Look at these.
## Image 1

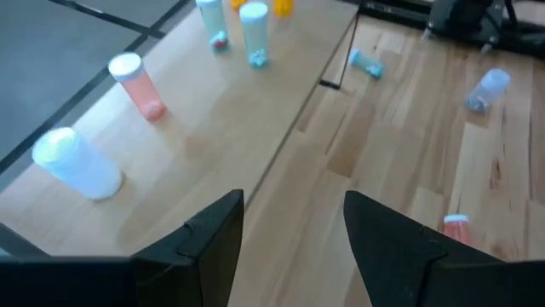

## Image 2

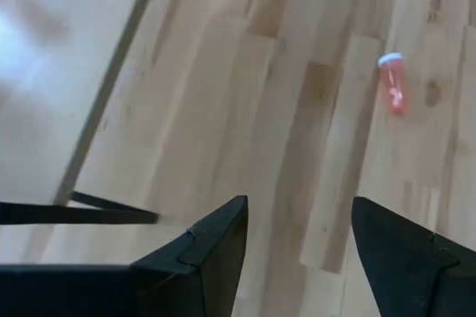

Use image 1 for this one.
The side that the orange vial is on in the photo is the right.
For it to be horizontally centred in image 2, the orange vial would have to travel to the left.
